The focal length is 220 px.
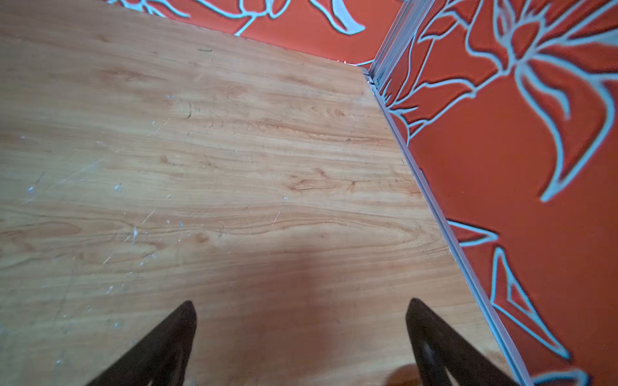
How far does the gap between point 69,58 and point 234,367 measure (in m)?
0.33

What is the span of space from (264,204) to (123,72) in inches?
8.65

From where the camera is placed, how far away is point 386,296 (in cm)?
19.5

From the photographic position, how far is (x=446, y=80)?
350 mm

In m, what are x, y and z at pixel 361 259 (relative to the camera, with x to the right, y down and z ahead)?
(0.057, 0.063, 0.208)

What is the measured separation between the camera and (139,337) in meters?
0.13

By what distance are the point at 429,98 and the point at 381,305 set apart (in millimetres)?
345

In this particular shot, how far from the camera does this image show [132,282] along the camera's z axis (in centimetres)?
14.7

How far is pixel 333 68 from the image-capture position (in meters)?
0.40

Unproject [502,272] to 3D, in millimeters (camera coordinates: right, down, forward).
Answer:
(251, 99, 270)

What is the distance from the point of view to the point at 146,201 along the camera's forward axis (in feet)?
0.58

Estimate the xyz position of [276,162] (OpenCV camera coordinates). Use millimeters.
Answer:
(-29, -27, 241)

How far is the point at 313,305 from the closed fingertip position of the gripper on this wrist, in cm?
8.6

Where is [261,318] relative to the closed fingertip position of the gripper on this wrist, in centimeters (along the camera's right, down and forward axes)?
(-3.1, 3.8, 6.2)

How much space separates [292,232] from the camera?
0.658ft

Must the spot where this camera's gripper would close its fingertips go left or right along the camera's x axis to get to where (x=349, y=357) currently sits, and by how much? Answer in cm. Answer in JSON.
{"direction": "right", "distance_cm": 3.4}

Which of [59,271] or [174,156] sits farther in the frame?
[174,156]

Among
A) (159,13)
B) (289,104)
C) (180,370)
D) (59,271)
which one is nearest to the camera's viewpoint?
(180,370)

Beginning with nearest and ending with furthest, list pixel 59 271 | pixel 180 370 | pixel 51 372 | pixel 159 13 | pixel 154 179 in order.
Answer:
pixel 180 370
pixel 51 372
pixel 59 271
pixel 154 179
pixel 159 13

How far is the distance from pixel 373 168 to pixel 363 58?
0.31m

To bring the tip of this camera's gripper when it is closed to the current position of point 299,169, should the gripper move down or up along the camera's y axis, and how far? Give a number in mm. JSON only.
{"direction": "up", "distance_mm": 70}

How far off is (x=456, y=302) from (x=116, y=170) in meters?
0.33

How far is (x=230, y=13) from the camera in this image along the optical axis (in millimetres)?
373

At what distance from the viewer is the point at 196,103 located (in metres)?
0.25

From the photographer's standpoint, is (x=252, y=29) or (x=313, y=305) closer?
(x=313, y=305)

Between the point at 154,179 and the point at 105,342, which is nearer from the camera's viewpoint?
the point at 105,342

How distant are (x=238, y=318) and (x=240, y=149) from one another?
15.2 centimetres
